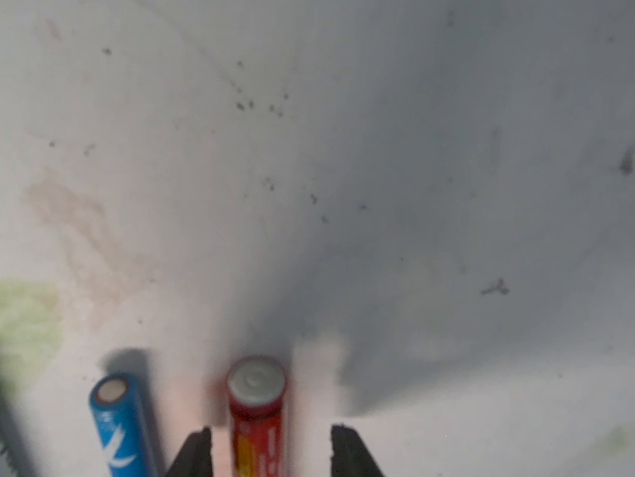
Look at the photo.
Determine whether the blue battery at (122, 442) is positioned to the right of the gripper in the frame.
nope
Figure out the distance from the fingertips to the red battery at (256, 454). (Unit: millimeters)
I estimate 6 millimeters.
